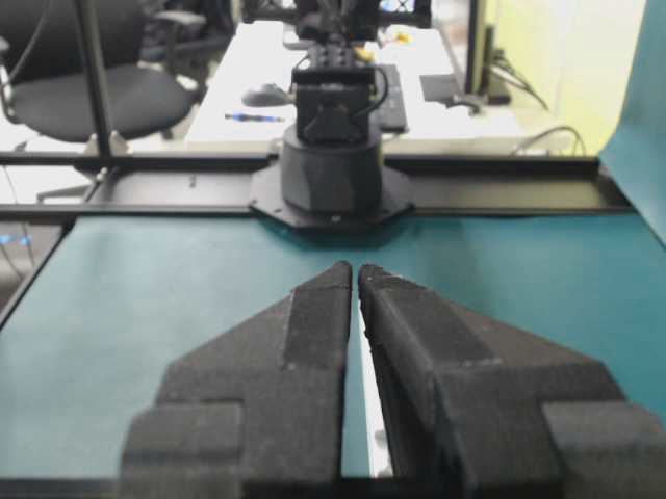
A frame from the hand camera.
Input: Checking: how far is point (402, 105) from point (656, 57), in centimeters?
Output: 50.2 cm
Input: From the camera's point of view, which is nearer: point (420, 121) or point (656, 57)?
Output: Point (656, 57)
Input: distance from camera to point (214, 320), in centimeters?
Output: 66.3 cm
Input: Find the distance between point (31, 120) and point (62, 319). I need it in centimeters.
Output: 142.3 cm
